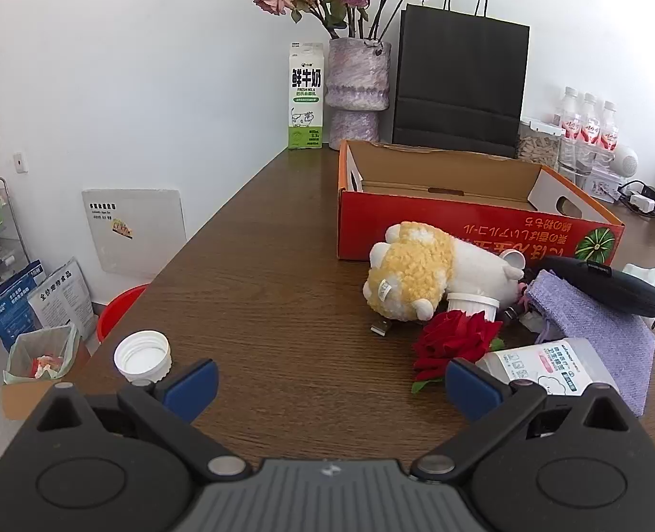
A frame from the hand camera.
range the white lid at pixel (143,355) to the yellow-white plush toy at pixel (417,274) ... 0.195 m
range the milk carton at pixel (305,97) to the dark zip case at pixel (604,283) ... 0.641 m
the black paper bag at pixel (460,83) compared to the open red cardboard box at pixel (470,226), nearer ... The open red cardboard box
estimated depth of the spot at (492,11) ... 0.580 m
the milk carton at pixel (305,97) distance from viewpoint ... 0.680 m
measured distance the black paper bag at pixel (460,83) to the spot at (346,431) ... 0.661 m
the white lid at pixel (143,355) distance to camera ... 0.217 m
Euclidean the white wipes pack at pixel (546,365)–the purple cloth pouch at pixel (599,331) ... 0.084 m
